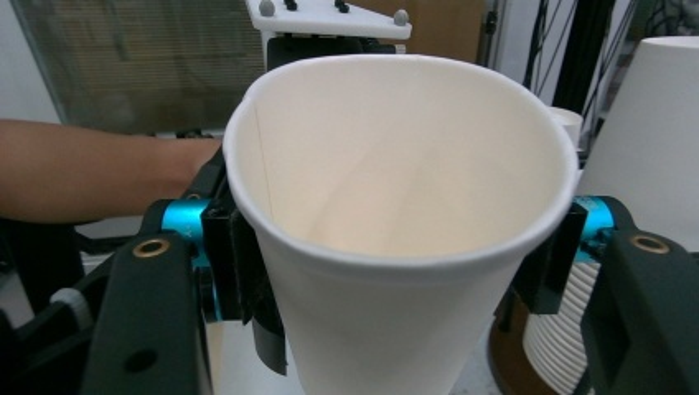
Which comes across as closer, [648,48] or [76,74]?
[648,48]

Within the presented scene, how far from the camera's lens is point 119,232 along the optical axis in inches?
54.64

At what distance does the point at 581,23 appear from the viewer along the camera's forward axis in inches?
48.40

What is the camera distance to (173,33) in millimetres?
1787

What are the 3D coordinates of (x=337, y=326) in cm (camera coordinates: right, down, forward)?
(-0.2, 2.4, 6.6)

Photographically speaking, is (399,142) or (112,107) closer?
(399,142)

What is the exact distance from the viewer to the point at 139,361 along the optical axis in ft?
0.16

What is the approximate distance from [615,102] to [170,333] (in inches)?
7.72

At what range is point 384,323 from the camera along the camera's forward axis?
0.199 feet

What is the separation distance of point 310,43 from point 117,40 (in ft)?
6.77

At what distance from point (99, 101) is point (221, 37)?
72.2 cm

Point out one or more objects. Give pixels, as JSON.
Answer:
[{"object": "cup", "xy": [396, 204]}]

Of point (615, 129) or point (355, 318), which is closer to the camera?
point (355, 318)

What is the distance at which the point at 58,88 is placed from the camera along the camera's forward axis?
1.79 metres

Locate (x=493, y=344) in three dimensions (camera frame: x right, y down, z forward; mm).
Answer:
(97, 100, 240)

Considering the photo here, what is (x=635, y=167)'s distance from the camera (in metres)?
0.15

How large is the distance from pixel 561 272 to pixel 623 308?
0.02 metres

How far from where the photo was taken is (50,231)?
0.32 m
